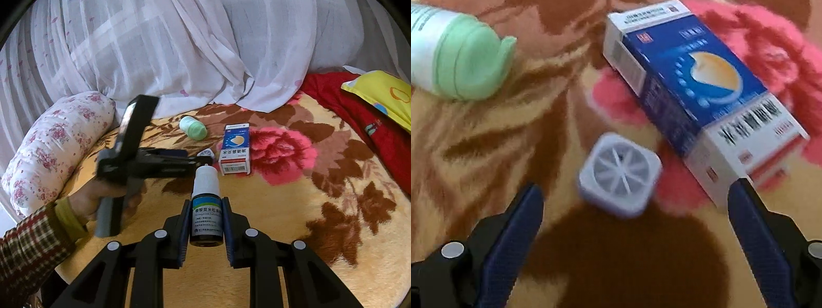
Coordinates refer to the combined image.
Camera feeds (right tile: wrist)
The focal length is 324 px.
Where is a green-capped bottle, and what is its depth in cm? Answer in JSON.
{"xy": [441, 51], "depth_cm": 13.6}
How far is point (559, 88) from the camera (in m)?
0.177
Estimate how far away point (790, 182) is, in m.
0.163
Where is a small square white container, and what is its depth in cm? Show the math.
Position in the image: (620, 181)
Edge pixels: (586, 158), (653, 194)
Apparent size = √((653 - 586)² + (194 - 158)²) = 76 px
Physical size ≈ 3.2 cm
Distance from the camera = focal length · physical size / apparent size = 324 · 3.2 / 76 = 13.6 cm
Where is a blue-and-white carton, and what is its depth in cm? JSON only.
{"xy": [701, 99], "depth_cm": 14.8}
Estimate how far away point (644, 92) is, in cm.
16.8
